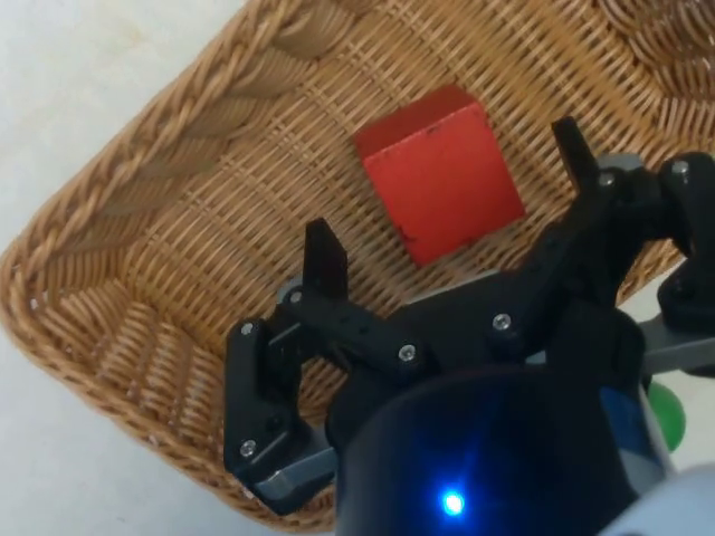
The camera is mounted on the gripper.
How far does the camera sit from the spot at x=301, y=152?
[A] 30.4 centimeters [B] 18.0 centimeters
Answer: [A] 30.4 centimeters
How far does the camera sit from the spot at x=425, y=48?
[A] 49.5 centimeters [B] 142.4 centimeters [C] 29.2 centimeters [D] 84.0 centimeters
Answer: [C] 29.2 centimeters
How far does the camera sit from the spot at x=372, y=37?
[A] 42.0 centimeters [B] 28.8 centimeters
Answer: [B] 28.8 centimeters
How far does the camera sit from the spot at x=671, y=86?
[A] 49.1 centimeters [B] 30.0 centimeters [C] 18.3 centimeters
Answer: [B] 30.0 centimeters
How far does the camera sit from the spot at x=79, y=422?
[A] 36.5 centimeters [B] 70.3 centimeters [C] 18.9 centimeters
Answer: [A] 36.5 centimeters
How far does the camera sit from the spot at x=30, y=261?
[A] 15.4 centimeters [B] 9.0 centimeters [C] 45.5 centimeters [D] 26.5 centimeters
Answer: [D] 26.5 centimeters
